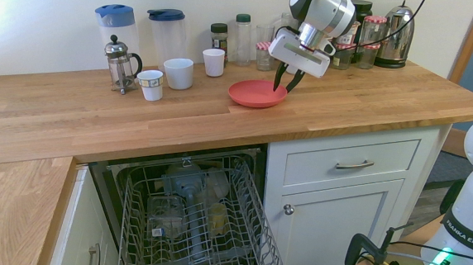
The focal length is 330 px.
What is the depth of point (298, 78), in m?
1.06
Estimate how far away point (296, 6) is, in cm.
83.3
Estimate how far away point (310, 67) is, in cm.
103.4
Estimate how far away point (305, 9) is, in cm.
82.7
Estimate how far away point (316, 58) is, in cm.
102.1
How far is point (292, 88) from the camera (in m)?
1.08
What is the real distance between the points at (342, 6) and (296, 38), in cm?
17.1
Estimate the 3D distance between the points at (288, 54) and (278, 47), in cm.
4.1
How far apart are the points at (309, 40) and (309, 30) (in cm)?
2.7
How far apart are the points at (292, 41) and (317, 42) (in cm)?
7.5
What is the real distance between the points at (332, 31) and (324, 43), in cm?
10.2
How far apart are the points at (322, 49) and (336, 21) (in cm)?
14.1
